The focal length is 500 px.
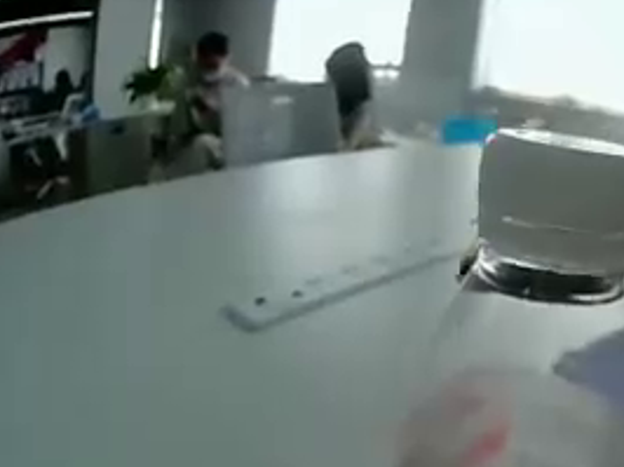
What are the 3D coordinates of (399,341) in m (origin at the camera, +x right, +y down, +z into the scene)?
(0.064, 0.079, 0.359)

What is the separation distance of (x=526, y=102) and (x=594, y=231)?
2879mm

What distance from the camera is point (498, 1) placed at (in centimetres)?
266.0

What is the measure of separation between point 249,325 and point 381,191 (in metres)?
0.461

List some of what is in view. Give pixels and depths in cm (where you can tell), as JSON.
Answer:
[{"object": "white round table", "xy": [55, 414]}, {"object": "red-and-white label", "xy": [512, 428], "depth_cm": 7.6}, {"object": "long white power strip", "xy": [343, 287], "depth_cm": 45.4}]

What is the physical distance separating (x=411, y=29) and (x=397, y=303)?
312.7cm

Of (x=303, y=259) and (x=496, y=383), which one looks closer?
(x=496, y=383)

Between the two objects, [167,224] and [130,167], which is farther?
[130,167]

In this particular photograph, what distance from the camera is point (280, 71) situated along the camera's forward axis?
4.357 m

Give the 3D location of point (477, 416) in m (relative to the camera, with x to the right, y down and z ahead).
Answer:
(0.028, 0.033, 0.081)

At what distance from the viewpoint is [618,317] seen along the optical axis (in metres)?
0.075

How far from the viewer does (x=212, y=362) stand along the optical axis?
34.4cm

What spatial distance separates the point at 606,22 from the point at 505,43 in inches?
25.33

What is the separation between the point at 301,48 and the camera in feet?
13.426

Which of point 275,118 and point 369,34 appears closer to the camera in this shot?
point 275,118

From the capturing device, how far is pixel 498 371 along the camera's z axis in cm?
7.9

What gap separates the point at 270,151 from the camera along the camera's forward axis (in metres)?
1.676

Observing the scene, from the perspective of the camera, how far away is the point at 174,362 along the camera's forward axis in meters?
0.346
